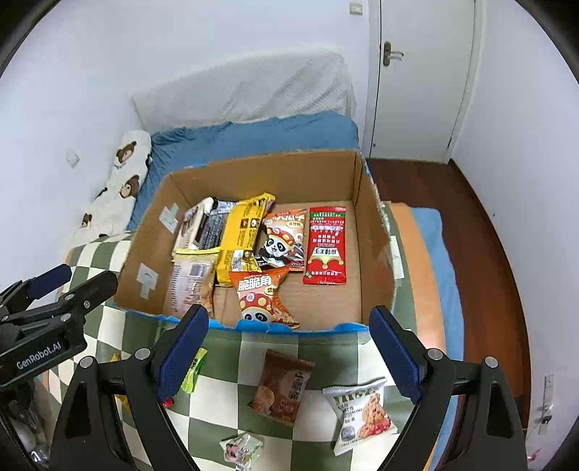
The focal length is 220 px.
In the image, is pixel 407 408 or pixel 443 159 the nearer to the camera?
pixel 407 408

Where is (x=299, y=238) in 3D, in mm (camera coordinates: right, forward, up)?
(17, 331, 10)

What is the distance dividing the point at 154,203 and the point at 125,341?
0.250 metres

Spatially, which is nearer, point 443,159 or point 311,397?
point 311,397

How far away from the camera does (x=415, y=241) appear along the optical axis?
0.311 m

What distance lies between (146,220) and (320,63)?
1.378m

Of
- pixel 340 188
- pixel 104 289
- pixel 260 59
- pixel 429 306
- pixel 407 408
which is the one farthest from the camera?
pixel 260 59

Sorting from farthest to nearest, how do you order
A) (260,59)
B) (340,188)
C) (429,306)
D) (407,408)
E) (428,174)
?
(428,174) → (260,59) → (340,188) → (429,306) → (407,408)

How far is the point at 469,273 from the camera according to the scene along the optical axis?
42.54 inches

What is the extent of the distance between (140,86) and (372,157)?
1.973 meters

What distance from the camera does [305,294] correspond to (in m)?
0.304

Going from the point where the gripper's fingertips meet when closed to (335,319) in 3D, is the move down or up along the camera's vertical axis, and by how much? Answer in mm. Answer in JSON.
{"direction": "down", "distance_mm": 62}

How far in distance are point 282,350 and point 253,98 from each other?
1490mm

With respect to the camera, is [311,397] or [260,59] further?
[260,59]

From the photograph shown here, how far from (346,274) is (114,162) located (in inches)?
60.38

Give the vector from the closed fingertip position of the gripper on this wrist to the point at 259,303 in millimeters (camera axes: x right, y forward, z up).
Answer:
(-36, 133, -33)

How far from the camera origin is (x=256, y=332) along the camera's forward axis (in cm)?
18.8

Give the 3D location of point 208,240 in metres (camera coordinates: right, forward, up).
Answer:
(-0.126, 0.337, 0.008)

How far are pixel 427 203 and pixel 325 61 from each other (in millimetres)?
1222

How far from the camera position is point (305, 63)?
1040 millimetres

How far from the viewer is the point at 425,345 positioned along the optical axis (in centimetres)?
22.9

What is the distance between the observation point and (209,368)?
0.882ft

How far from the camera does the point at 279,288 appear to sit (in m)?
0.313

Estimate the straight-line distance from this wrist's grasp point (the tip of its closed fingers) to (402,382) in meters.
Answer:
0.078

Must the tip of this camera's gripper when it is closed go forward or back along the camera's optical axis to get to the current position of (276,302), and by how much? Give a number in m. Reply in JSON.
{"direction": "forward", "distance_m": 0.143}

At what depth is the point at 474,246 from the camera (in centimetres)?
117.5

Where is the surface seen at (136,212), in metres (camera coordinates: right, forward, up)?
(-0.805, 0.972, 0.172)
